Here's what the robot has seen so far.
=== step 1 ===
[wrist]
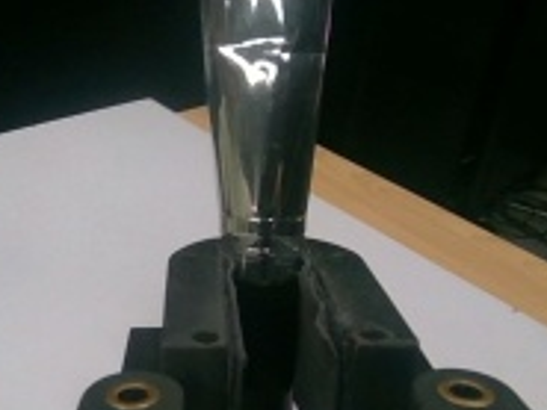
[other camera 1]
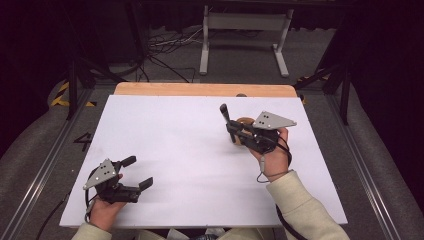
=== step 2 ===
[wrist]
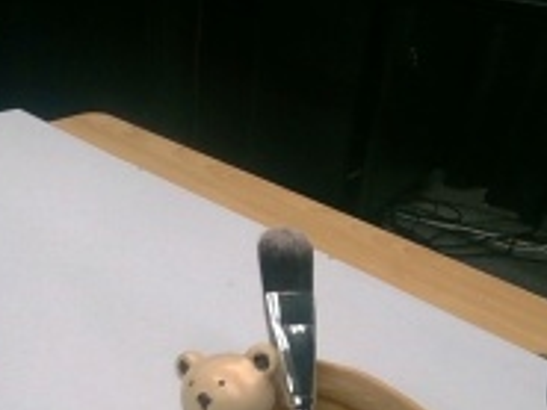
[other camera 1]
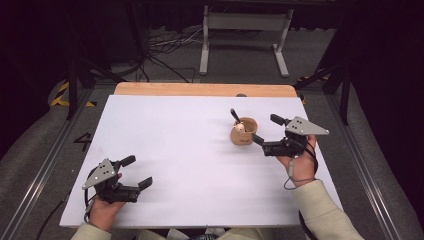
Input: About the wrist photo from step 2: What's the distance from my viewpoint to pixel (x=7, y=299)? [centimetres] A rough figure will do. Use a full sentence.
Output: Along the camera's viewing axis, pixel (x=7, y=299) is 37 centimetres out.
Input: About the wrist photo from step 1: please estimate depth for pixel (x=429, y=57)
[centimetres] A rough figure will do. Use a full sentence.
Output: Measured from the camera, pixel (x=429, y=57) is 150 centimetres away.
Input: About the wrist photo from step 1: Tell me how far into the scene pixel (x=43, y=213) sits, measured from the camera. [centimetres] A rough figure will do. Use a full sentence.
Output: Seen from the camera, pixel (x=43, y=213) lies at a depth of 44 centimetres.
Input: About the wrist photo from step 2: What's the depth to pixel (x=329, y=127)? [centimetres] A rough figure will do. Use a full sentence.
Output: Measured from the camera, pixel (x=329, y=127) is 164 centimetres away.
